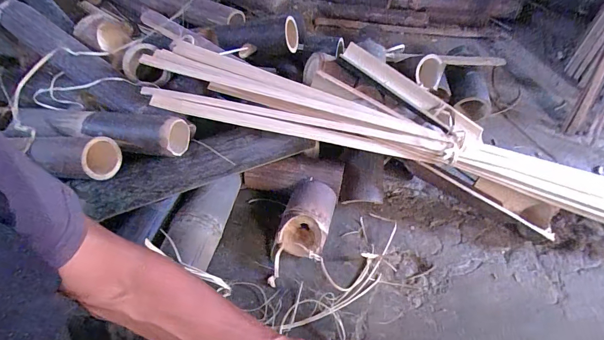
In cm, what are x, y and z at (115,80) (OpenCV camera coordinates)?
(-31.1, -15.0, 58.8)

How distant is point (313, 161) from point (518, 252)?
401 millimetres

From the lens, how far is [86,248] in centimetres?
31.3

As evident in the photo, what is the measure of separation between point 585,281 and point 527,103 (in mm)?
478

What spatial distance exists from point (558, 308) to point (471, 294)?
139 millimetres

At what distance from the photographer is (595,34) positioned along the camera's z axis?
898 mm

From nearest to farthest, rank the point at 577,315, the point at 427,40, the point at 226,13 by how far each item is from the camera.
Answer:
the point at 577,315 < the point at 226,13 < the point at 427,40

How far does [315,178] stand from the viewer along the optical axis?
62.4 centimetres

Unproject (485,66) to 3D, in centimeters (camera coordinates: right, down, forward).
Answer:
(43.5, -24.7, 83.5)

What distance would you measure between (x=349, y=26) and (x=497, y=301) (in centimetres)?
105.4

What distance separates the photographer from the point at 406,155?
1.961 ft

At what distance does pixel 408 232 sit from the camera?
646 millimetres

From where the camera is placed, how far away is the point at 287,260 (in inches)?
23.74

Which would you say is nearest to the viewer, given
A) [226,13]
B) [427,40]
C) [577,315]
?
[577,315]

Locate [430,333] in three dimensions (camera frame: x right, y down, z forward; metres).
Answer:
(0.198, 0.252, 0.541)

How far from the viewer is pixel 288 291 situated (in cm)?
55.4

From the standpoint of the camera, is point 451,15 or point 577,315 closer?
point 577,315

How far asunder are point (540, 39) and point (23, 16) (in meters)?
1.374

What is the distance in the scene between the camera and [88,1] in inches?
41.39

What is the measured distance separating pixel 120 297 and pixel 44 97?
438mm

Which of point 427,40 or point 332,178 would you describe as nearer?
point 332,178

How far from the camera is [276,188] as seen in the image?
643mm

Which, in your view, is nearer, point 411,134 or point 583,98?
point 411,134
